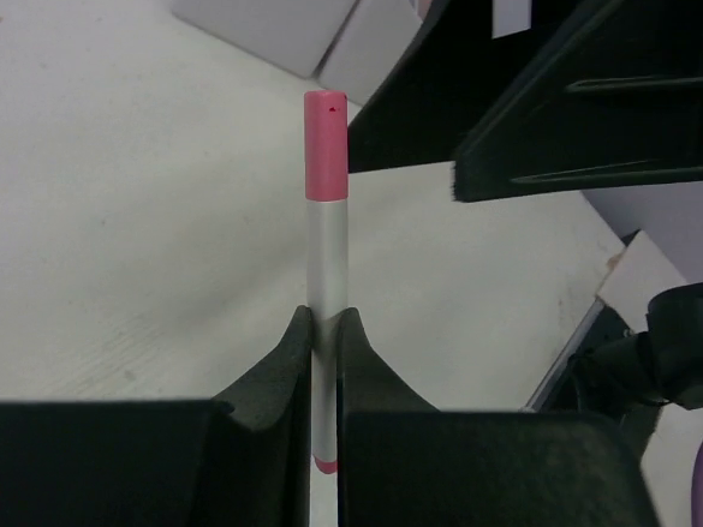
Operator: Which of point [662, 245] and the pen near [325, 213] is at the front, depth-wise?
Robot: Between point [662, 245] and the pen near [325, 213], the one that comes first in depth is the pen near [325, 213].
